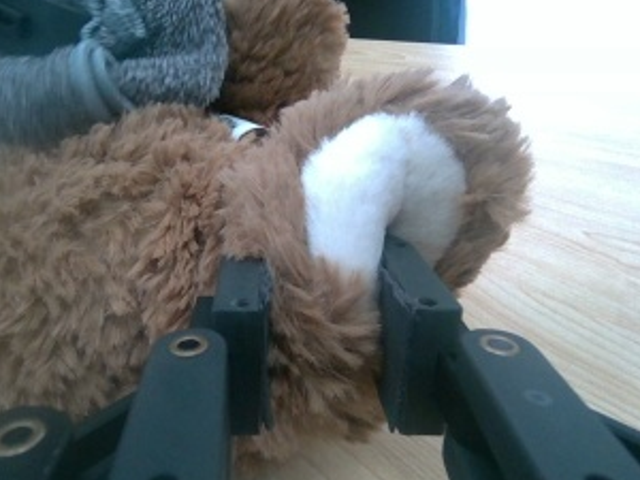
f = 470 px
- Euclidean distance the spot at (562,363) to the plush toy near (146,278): 15 cm
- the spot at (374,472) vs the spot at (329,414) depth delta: 7 cm
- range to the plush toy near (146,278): 9 cm
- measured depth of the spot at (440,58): 44 cm
